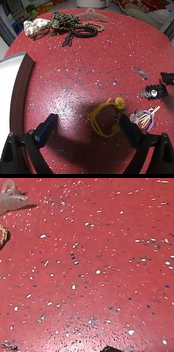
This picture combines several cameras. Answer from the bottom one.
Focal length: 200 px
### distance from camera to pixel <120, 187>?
23.5 centimeters

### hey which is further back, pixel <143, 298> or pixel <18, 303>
pixel <18, 303>

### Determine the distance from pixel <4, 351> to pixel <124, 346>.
11.1 centimeters

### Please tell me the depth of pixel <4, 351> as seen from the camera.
16.0 centimeters

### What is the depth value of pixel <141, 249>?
17.1 centimeters

